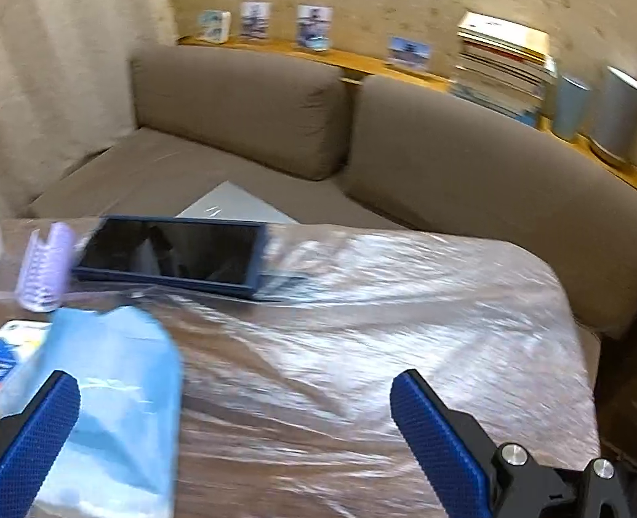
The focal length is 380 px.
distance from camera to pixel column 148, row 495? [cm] Close to 14.2 centimetres.
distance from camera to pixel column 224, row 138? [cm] Close to 124.5 centimetres.
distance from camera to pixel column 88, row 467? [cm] Close to 13.0 centimetres.
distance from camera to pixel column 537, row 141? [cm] Close to 74.9 centimetres.
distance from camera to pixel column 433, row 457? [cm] Close to 8.3 centimetres.
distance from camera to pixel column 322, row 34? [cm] Close to 109.1 centimetres.
